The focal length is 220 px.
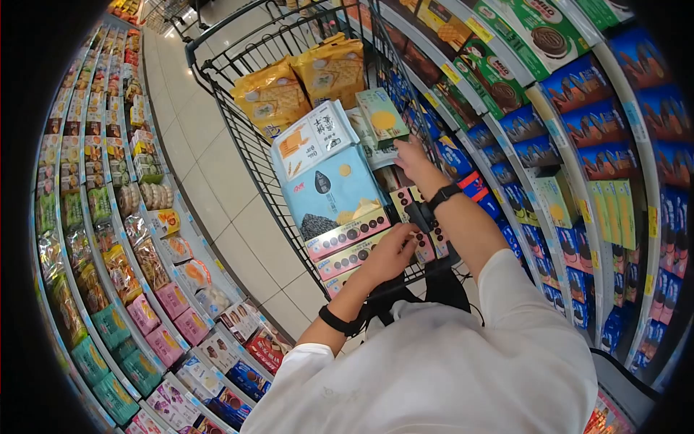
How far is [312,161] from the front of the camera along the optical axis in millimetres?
573

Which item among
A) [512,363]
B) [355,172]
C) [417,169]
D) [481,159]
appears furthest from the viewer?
[481,159]

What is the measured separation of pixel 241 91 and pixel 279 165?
10.00 inches

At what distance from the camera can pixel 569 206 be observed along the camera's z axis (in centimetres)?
52.8

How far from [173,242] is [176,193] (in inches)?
15.52

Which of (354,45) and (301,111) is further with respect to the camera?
(301,111)

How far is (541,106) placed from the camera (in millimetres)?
364

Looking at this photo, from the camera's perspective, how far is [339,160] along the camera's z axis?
1.832 feet

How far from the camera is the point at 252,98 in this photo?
1.485 ft

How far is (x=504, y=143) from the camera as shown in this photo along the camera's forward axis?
62.7 cm

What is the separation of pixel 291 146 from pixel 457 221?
487 mm

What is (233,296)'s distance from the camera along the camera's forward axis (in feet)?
4.382

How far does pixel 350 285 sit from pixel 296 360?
0.562ft

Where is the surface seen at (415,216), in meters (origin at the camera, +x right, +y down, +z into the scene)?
(0.098, -0.016, 0.444)

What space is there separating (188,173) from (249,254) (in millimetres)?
852

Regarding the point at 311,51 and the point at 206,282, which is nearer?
the point at 311,51

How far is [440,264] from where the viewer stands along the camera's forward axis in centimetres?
58.4

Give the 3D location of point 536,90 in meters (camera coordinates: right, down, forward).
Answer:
(0.411, -0.325, 0.345)

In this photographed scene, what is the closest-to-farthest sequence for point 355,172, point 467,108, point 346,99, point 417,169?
1. point 417,169
2. point 355,172
3. point 346,99
4. point 467,108

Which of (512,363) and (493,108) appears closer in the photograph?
(512,363)

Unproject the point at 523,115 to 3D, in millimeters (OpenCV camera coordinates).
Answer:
(456, -318, 472)

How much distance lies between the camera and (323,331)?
367 millimetres

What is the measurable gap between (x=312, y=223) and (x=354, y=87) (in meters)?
0.430
